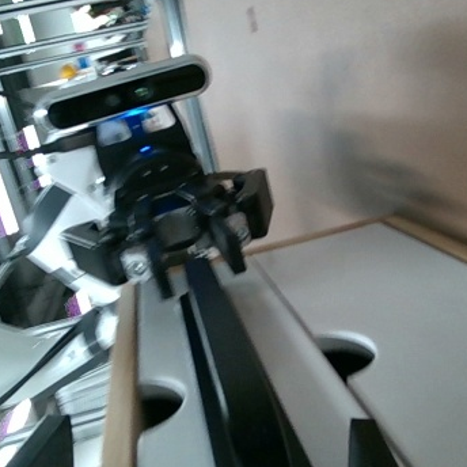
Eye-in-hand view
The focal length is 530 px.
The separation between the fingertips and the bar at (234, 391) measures 26 mm.
